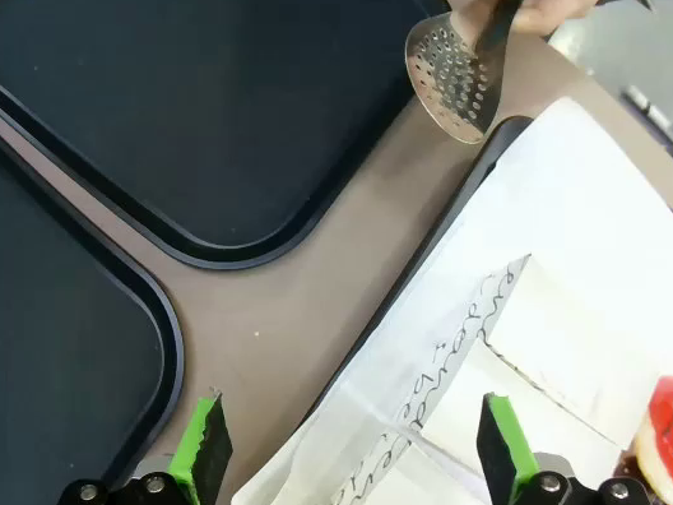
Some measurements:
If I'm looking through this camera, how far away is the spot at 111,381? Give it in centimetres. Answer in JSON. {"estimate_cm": 23.0}
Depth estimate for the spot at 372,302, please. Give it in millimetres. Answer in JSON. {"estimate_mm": 258}
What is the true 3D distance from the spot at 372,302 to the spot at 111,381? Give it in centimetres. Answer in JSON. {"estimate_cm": 15.5}
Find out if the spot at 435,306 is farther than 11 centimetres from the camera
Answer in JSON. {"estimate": true}
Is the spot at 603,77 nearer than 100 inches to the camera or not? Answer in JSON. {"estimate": true}
